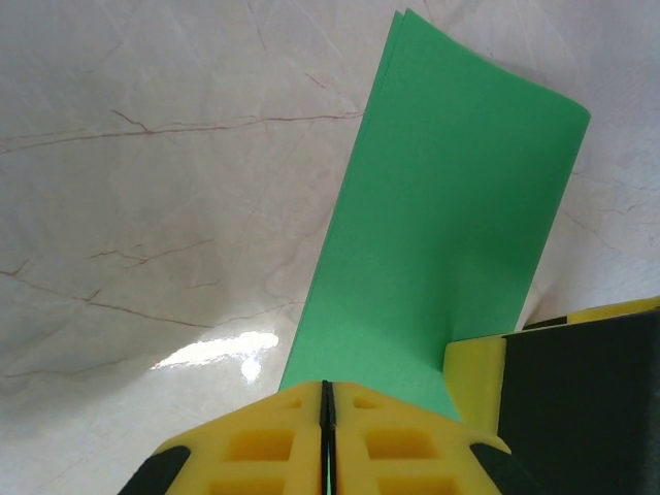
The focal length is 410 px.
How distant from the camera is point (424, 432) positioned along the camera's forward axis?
67 millimetres

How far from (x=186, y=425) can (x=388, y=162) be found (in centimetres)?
9.7

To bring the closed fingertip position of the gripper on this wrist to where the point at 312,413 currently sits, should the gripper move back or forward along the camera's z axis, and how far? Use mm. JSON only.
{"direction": "back", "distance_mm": 20}

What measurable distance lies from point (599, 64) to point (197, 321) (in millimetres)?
202

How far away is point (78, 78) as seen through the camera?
0.079m

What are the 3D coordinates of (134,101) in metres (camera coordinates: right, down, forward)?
(-0.040, -0.031, 0.085)

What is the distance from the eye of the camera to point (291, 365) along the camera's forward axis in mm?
125

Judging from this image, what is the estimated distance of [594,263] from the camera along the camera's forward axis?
8.98 inches

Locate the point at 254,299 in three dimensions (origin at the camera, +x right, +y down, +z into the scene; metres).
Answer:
(-0.019, 0.014, 0.113)

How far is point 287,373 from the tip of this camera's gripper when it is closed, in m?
0.035

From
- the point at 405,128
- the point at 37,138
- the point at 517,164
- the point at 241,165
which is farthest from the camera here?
the point at 517,164

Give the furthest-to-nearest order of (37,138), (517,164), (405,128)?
(517,164) → (405,128) → (37,138)

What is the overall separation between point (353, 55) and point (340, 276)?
6.4cm

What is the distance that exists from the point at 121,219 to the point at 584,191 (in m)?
0.209

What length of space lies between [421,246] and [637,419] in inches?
2.96

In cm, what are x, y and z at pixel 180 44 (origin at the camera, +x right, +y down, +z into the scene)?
(-3.1, -4.4, 8.7)

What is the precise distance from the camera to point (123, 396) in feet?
0.325

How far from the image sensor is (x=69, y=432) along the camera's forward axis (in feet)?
0.309

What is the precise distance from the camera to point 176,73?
88 mm

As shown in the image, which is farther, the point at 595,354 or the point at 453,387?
the point at 453,387

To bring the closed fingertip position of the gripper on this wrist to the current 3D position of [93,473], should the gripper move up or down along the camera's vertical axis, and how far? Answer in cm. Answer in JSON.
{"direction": "down", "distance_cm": 2.1}

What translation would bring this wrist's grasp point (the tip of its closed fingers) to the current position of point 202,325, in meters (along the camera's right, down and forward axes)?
(-0.033, -0.015, 0.013)

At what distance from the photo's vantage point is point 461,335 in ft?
0.547

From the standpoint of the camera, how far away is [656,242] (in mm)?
274

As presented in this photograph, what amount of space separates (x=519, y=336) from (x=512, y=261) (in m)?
0.078

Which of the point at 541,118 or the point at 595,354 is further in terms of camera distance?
the point at 541,118
